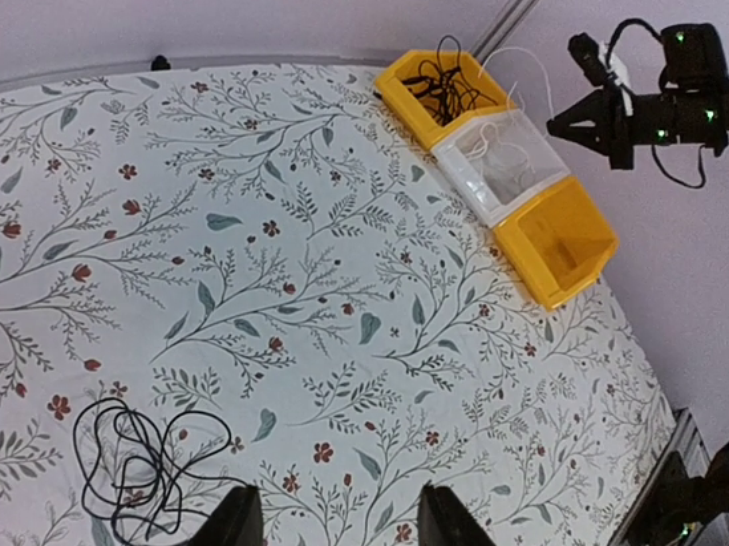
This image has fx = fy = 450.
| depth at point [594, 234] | 0.582 m |
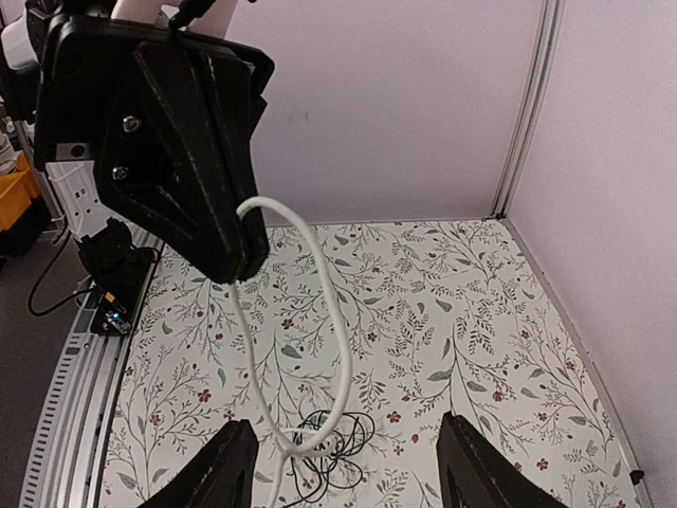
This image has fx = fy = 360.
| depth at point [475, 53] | 0.552 m |
